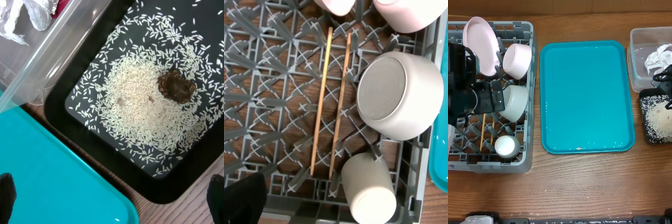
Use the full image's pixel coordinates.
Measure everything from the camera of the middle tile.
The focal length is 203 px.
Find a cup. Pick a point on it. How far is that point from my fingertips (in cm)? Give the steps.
Where the fingertips would meet: at (362, 184), depth ≈ 9.5 cm
Cup: at (369, 186), depth ≈ 24.0 cm
Forward = object depth - fingertip depth = 24.0 - 9.5 = 14.5 cm
Right of the fingertips ≈ 0.8 cm
Down from the fingertips ≈ 5.4 cm
Total distance = √(forward² + right² + down²) = √(14.5² + 0.8² + 5.4²) = 15.5 cm
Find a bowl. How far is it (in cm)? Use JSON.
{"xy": [397, 93], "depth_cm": 22.4}
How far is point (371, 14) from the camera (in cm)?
33.6
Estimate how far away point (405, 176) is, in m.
0.33
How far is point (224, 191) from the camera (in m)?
0.07
